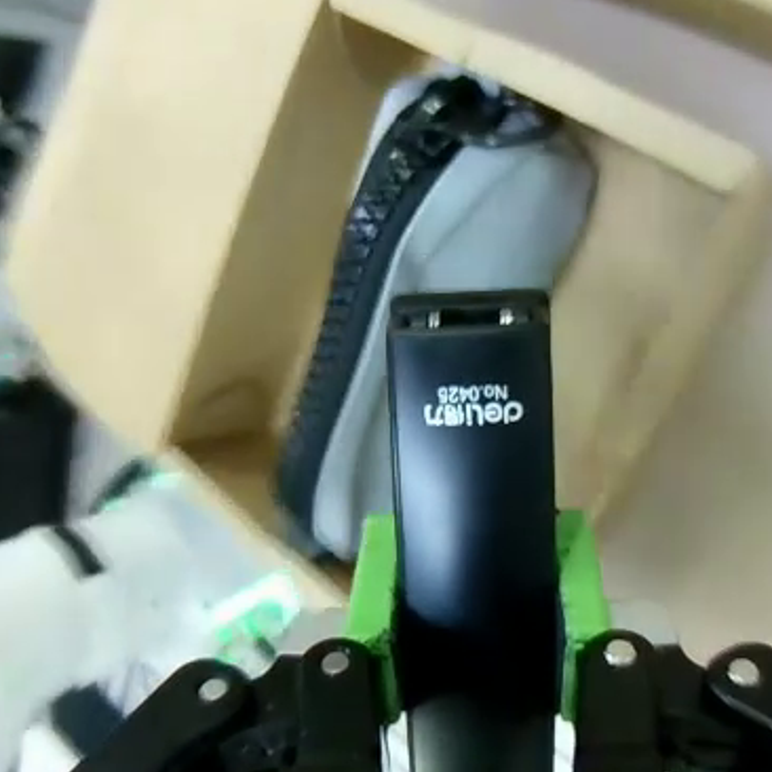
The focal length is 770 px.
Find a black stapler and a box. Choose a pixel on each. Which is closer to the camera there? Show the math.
Black stapler: at (471, 444), depth: about 12.3 cm
Box: at (161, 209), depth: about 34.0 cm
Compare the depths: 12.3 < 34.0
Closer to the camera: black stapler
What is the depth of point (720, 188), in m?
0.22
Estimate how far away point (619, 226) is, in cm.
31.8
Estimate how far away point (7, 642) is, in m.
0.39
